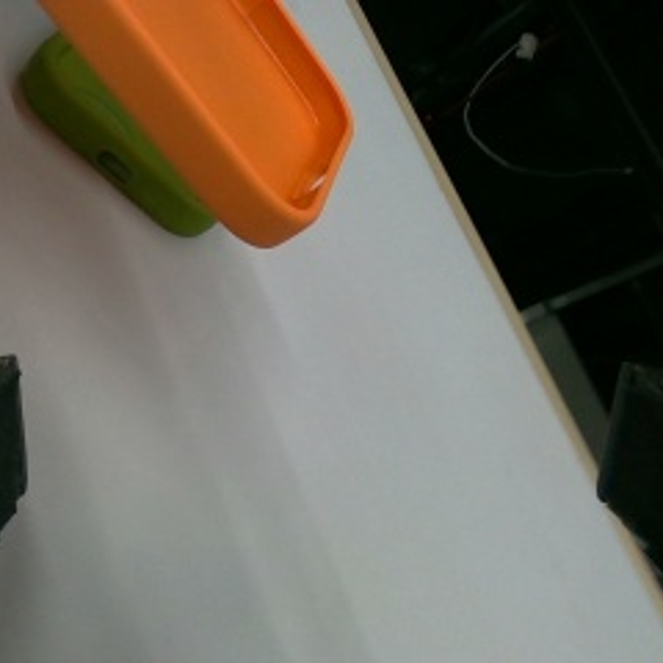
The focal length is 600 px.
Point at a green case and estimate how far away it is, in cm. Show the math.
Position in the image: (70, 98)
Edges: (33, 56), (189, 235)
Apparent size = sqrt((189 - 33)**2 + (235 - 56)**2) = 237 px
Actual size ~ 7.0 cm
Depth = focal length * actual size / apparent size = 600 * 7.0 / 237 = 17.7 cm
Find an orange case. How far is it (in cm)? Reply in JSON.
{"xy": [208, 64], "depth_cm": 13.3}
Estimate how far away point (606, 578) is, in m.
0.337
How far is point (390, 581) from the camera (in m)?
0.207
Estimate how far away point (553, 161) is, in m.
1.439
